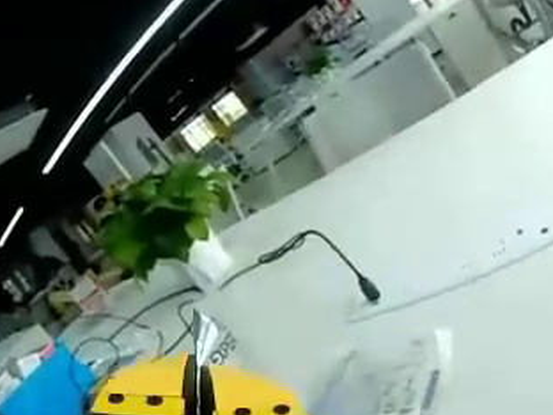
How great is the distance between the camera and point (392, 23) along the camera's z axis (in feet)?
14.603

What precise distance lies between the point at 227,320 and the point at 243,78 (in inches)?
200.51

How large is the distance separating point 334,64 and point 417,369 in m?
3.640

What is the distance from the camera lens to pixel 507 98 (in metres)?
0.627

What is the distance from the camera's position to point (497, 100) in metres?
0.657

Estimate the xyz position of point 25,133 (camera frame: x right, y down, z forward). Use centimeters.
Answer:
(-282.4, -81.0, 352.1)

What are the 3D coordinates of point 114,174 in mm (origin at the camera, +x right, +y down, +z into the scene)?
(-2429, -478, 5278)

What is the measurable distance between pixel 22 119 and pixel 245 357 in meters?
3.842

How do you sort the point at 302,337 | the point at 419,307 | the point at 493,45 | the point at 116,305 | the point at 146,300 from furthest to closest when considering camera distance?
1. the point at 493,45
2. the point at 116,305
3. the point at 146,300
4. the point at 302,337
5. the point at 419,307

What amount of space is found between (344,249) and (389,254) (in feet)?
0.378

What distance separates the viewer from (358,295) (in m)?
0.495

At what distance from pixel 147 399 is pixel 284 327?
484 millimetres

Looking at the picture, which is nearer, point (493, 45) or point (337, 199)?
point (337, 199)

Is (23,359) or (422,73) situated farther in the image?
(422,73)

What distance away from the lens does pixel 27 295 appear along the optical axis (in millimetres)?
4984

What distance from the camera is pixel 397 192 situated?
67.0 centimetres

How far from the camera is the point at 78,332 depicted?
4.365ft

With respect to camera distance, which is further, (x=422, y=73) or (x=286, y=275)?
(x=422, y=73)

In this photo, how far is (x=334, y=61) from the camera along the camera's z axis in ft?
11.929

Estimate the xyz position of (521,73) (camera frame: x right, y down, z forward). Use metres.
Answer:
(0.550, -0.271, 0.657)

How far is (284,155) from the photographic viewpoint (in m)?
4.441

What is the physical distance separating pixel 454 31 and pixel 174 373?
284.6 centimetres

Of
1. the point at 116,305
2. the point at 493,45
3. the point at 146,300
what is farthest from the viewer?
the point at 493,45
